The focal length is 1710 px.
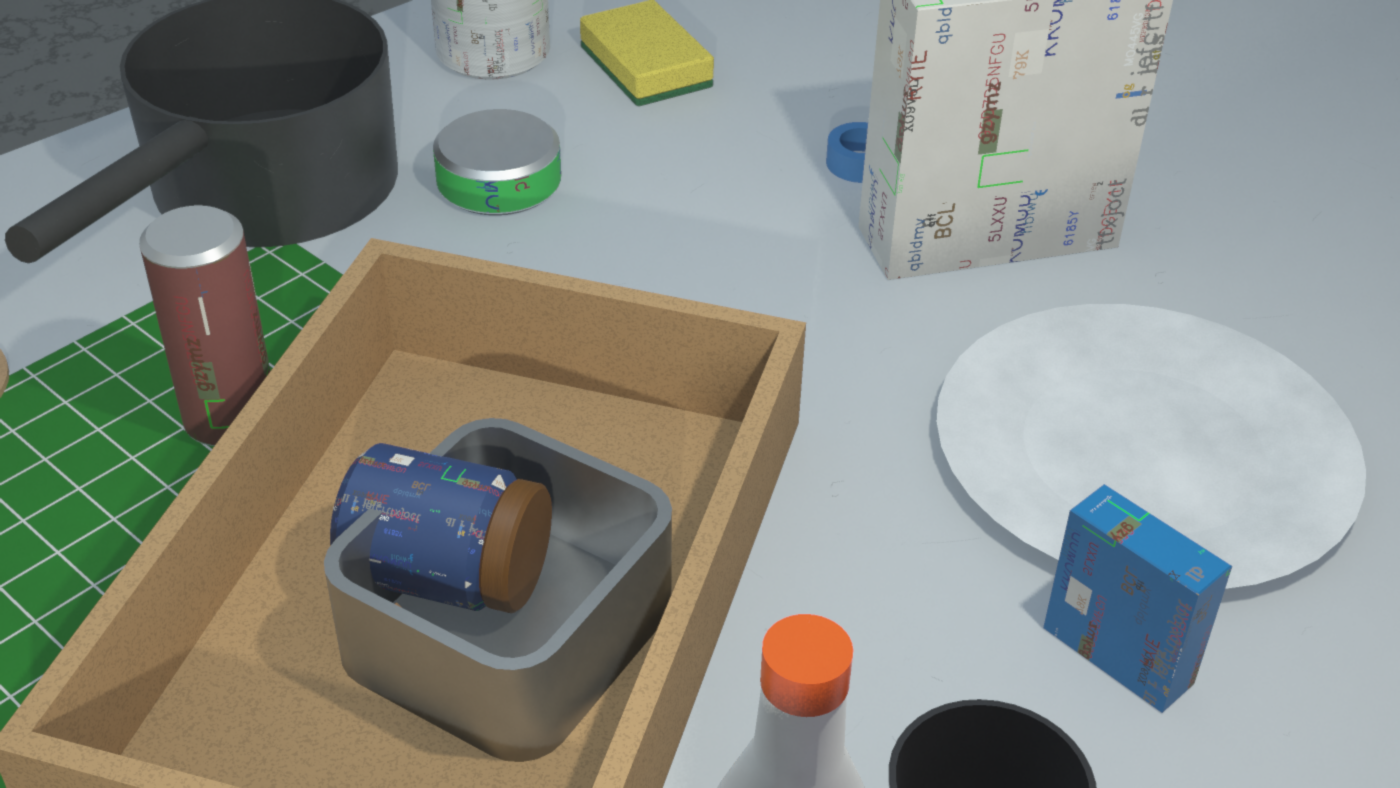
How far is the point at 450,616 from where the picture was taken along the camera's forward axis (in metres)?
0.866

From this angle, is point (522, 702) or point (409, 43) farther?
point (409, 43)

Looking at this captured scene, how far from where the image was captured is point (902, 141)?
40.38 inches

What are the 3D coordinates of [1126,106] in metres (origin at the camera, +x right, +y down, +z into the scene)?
(0.262, -0.177, 1.050)

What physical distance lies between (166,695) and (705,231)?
474 mm

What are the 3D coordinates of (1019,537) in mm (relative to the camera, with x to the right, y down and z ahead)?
(169, 76, 903)

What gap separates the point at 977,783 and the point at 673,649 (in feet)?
0.475

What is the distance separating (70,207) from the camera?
93.7 centimetres

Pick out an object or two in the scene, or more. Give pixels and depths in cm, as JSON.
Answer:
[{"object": "can", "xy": [205, 315], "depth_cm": 89.9}, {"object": "box", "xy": [1135, 596], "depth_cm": 81.0}]

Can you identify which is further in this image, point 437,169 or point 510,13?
point 510,13

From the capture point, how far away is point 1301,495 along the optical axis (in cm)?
93.7

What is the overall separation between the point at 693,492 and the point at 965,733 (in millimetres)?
261

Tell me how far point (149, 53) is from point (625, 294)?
0.409 meters

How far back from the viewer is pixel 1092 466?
961 mm

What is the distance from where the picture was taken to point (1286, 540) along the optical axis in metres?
0.909

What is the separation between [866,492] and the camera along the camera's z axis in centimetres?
94.8

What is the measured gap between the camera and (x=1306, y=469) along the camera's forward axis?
0.953 metres

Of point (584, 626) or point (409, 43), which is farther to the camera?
point (409, 43)
